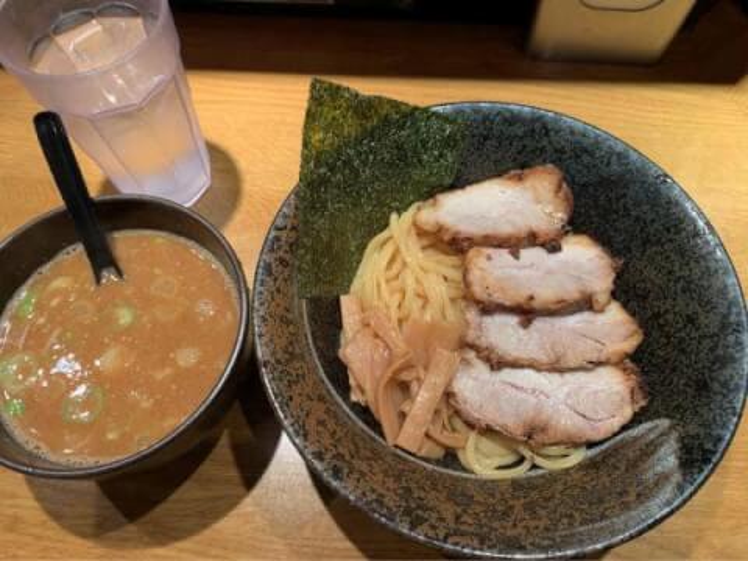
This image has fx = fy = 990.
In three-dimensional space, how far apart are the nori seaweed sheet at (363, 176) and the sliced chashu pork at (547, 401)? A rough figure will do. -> 5 inches
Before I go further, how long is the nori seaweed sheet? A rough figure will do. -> 4 inches
